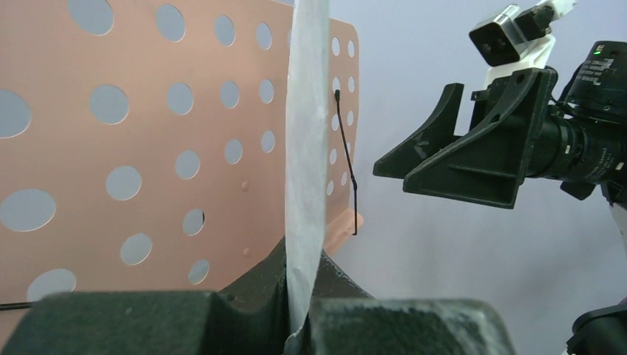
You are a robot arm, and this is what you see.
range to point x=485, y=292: 29 in.
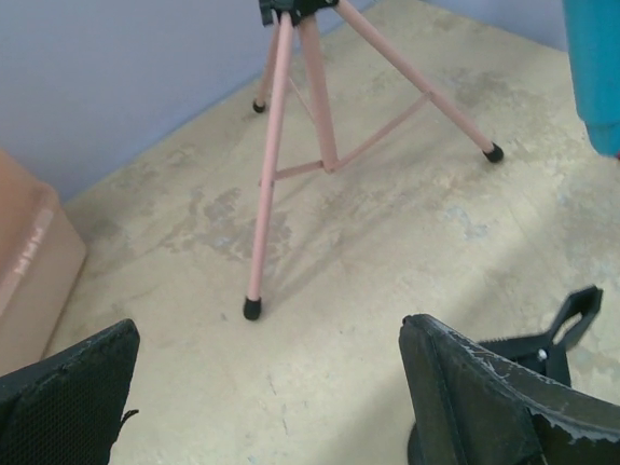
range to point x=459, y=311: 19 in.
